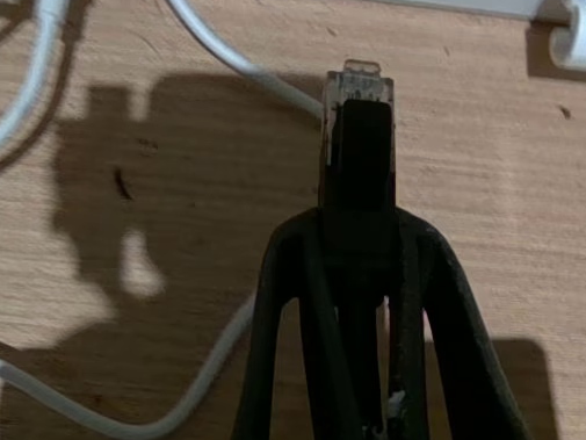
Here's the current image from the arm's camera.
How far is the point at (46, 167) from where the picture was taken? Answer in a sentence. Answer: The camera sees the point at (46, 167) at a depth of 6.2 inches.
What's the as-the-crow-flies distance from the point at (87, 105) to the point at (110, 197)? Answer in a sentence. Answer: The vector from the point at (87, 105) to the point at (110, 197) has a length of 0.9 inches.
Distance of the point at (290, 69) relative to the point at (161, 130)? Answer in a sentence. Answer: In the real scene, the point at (161, 130) and the point at (290, 69) are separated by 1.3 inches, point to point.
